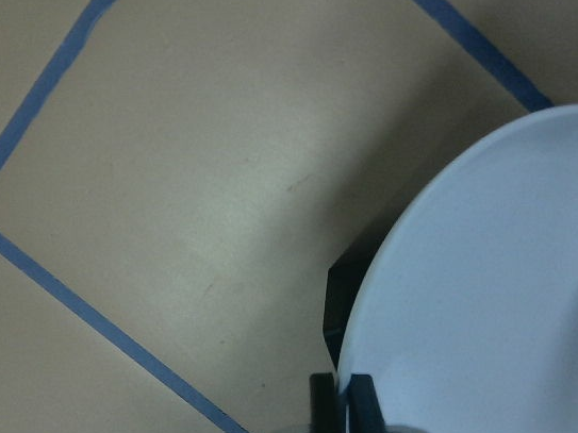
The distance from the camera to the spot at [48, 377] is 11.6 inches.
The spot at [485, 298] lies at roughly 8.0 inches from the camera.
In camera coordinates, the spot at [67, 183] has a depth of 10.5 inches.
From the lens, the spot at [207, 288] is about 10.7 inches away.
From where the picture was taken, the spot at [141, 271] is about 10.8 inches away.
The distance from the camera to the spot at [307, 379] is 10.9 inches.
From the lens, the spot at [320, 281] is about 10.4 inches away.
